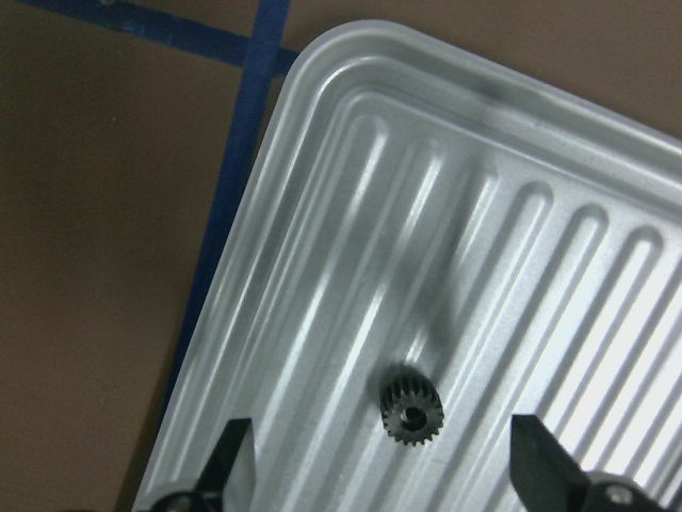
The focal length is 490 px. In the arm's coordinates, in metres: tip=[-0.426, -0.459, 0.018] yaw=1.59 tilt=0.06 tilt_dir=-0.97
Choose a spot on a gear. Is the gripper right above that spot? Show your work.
Gear: pixel (412, 416)
Going straight down, the gripper lands at: (380, 425)
Offset right in the picture: about 0.011 m
Offset up in the picture: about 0.002 m
Picture right, in the arm's axes = (cos(yaw), sin(yaw)) = (cos(1.59), sin(1.59)) = (-0.019, 1.000)
Picture up, in the arm's axes = (-sin(yaw), cos(yaw)) = (-1.000, -0.019)
Move = offset right * picture right + offset up * picture up = 0.011 * (-0.019, 1.000) + 0.002 * (-1.000, -0.019) = (-0.002, 0.011) m
Target = tip + move = (-0.426, -0.459) + (-0.002, 0.011) = (-0.428, -0.448) m
Distance to move = sqrt((-0.002)^2 + 0.011^2) = 0.011 m
Lined up (within 0.02 m)? 0.011 < 0.02, so yes
